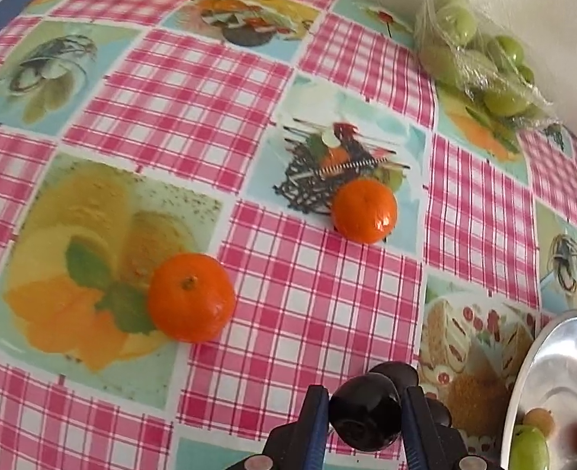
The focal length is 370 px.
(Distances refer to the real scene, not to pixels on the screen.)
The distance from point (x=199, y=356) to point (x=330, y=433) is 8 cm.
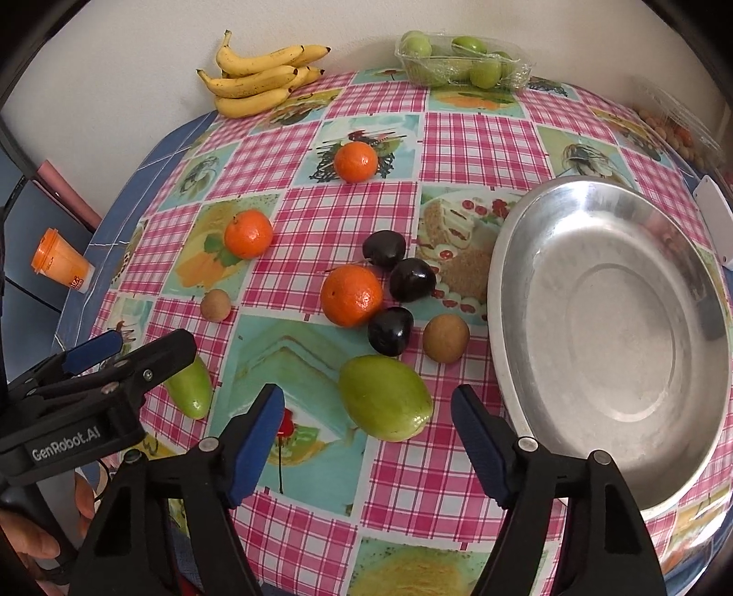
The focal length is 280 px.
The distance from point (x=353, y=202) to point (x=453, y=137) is 13 cm.
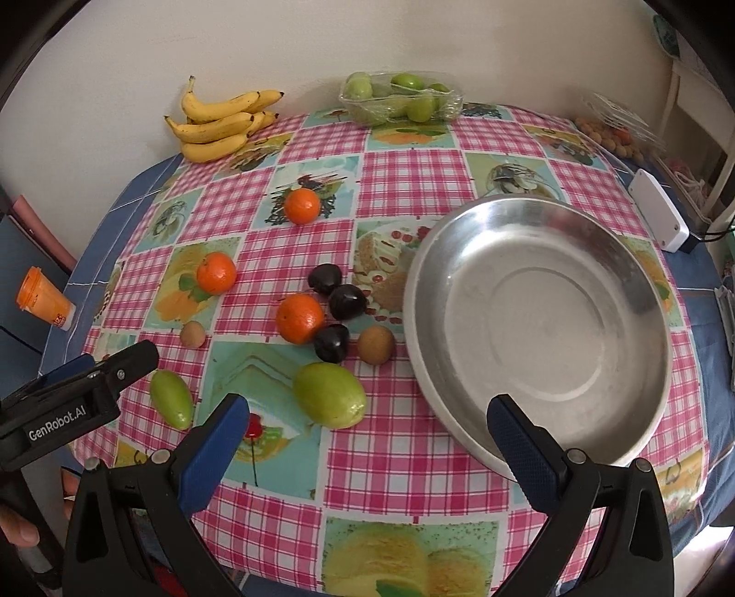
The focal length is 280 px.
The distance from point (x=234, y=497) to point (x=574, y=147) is 58 cm.
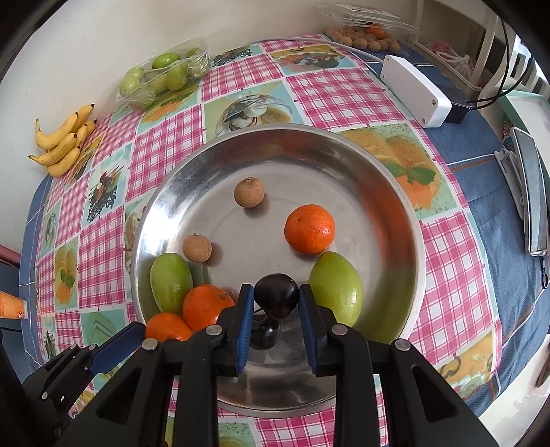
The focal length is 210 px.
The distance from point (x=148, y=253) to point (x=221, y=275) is 7 cm.
